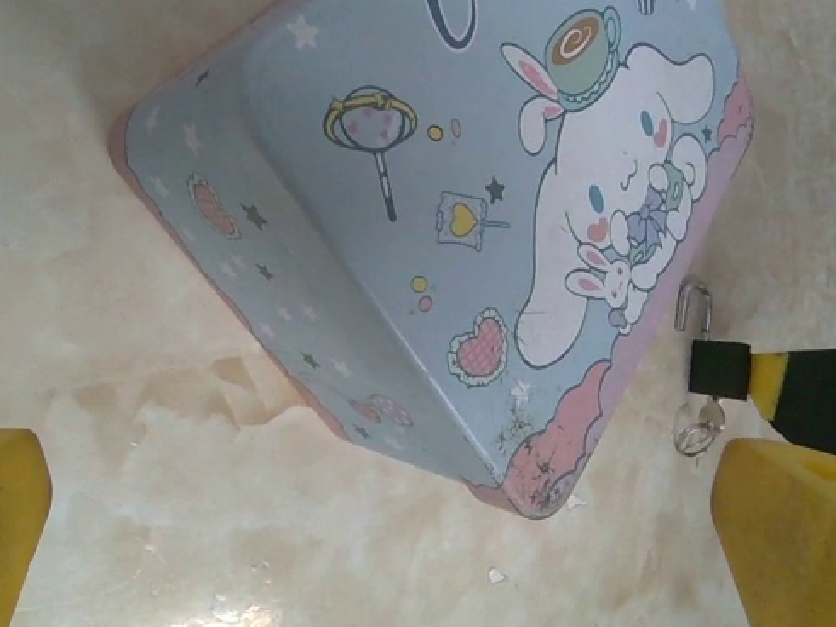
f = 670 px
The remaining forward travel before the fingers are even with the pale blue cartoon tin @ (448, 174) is 6.1 centimeters.
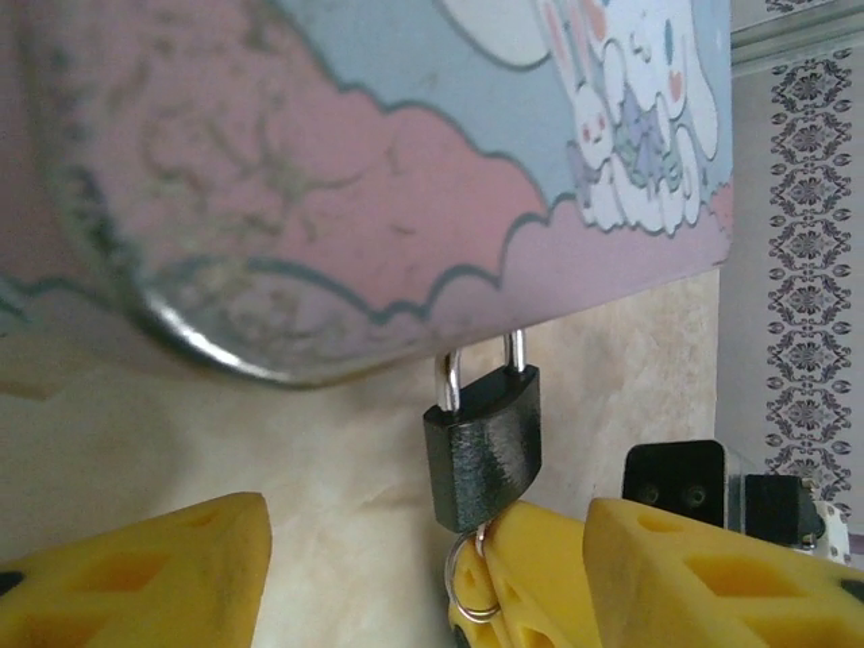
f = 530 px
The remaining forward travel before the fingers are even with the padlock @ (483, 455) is 2.2 centimeters.
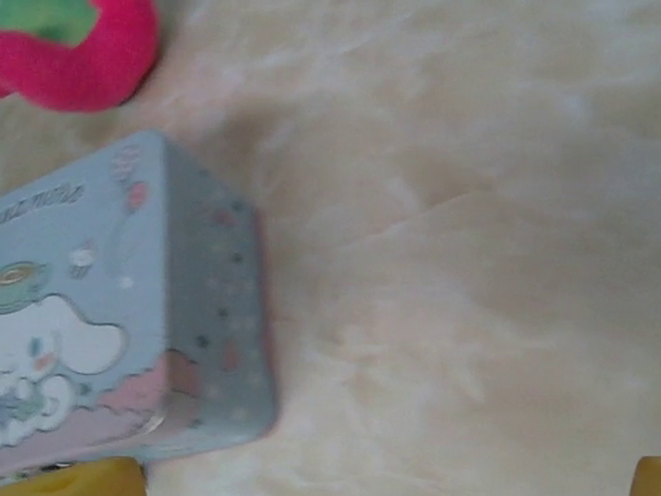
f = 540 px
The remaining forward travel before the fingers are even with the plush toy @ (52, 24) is 28.5 centimeters.
